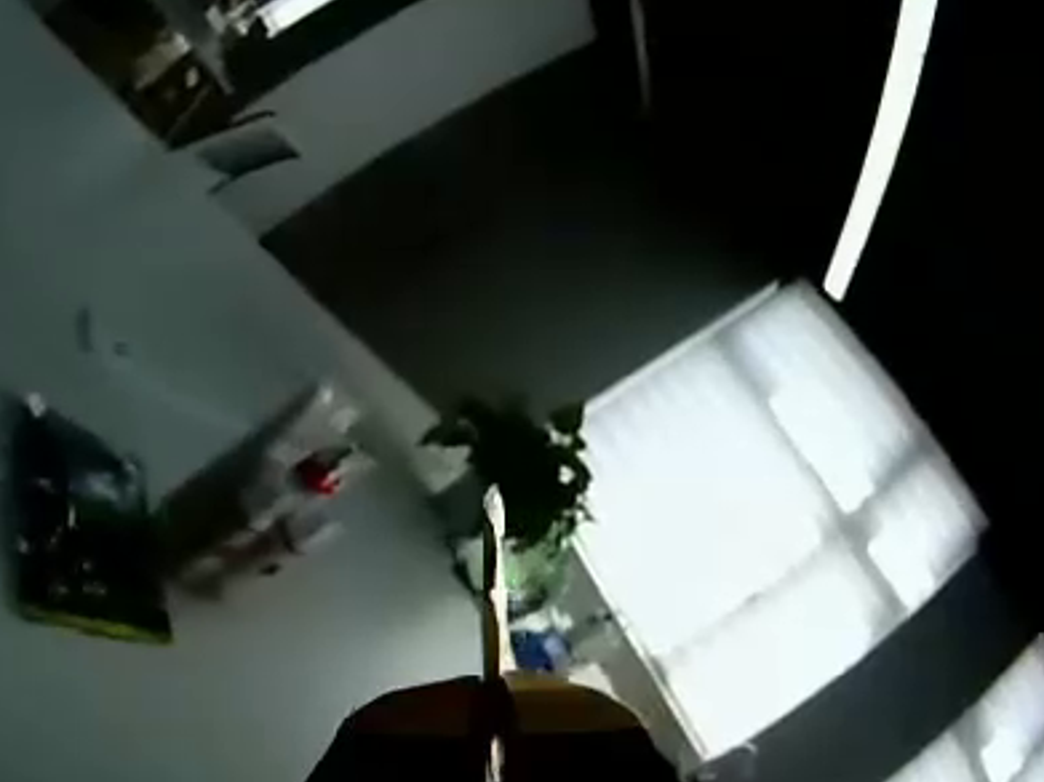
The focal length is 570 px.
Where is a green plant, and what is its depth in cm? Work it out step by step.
Pixel: (522, 452)
Endpoints: (486, 403), (584, 519)
Size in pixels = √((584 - 486)² + (519 - 403)²) = 152 px
Real size ≈ 34.3 cm
Distance = focal length · real size / size in pixels = 570 · 34.3 / 152 = 128.6 cm
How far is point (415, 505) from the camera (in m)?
1.080
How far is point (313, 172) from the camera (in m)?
2.707
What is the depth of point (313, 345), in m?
1.052
